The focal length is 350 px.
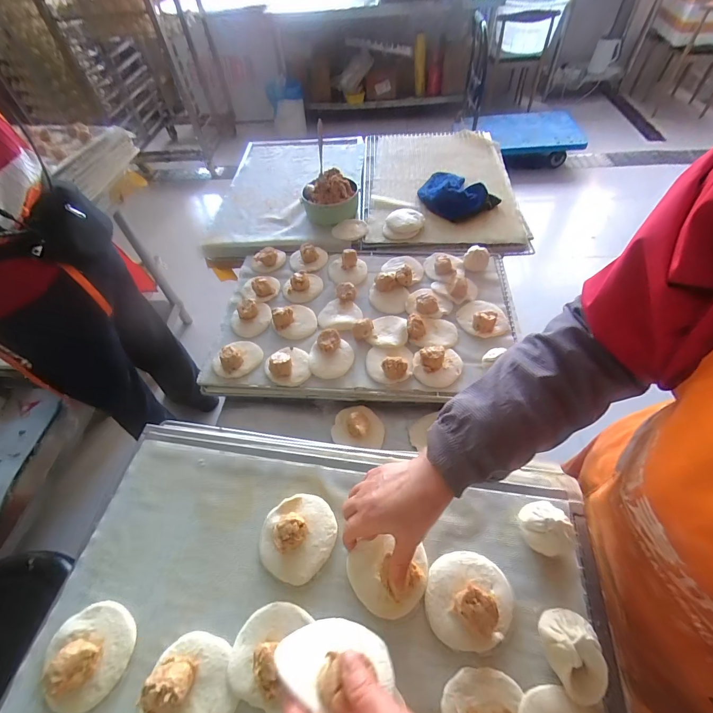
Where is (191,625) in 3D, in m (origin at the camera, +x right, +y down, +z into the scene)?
(-0.185, 0.301, 0.396)

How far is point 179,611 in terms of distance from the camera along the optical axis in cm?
40.6

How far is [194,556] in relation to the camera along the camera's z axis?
44.1 cm

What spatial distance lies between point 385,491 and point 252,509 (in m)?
0.201

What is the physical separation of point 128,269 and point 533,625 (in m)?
1.241

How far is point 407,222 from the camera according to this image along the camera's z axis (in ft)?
2.835

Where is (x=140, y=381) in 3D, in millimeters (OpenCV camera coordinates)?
(-675, 79, 1103)

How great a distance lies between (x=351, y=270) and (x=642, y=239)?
1.972 ft

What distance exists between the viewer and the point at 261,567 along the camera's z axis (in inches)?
16.79

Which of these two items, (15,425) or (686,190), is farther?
(15,425)

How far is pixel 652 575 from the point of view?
299mm

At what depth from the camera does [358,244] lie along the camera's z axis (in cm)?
87.3

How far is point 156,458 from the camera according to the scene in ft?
1.683

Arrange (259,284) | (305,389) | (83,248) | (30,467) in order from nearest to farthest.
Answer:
(305,389) → (259,284) → (83,248) → (30,467)

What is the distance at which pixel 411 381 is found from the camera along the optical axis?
63.1 centimetres

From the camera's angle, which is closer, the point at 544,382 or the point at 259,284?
the point at 544,382

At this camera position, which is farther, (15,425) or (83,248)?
(15,425)

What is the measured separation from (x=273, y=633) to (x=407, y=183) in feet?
3.425

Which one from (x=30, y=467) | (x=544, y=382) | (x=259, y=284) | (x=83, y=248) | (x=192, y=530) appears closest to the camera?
(x=544, y=382)

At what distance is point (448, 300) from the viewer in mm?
737

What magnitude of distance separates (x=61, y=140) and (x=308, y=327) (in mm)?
1387

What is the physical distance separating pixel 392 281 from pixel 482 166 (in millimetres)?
549

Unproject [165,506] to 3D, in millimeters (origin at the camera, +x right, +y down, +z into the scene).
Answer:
(-258, 202, 477)
